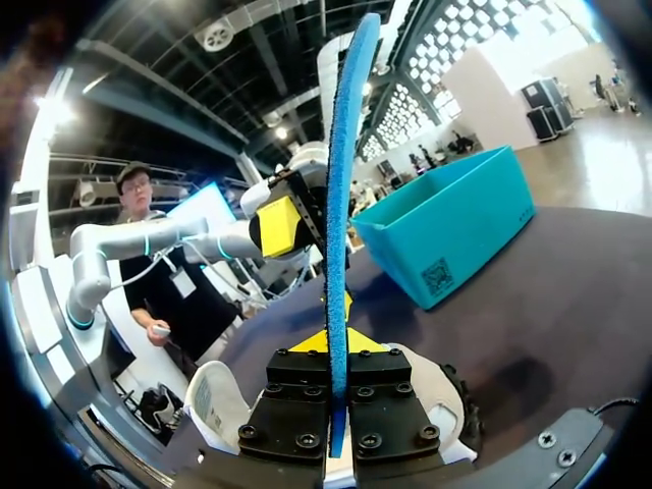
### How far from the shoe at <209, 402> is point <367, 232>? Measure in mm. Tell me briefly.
Around 363 mm.

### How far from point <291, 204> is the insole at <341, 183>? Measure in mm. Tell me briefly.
Around 198 mm.

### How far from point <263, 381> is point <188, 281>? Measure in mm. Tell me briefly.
Around 706 mm.

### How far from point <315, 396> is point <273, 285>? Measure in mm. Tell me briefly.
Around 2918 mm.

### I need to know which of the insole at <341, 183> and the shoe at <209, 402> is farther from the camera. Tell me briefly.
The shoe is deeper.

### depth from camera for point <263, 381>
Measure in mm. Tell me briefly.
Estimated at 350 mm.

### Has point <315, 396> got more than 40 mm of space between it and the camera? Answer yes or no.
Yes.

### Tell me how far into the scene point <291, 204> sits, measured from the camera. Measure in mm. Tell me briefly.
Somewhere near 247 mm.

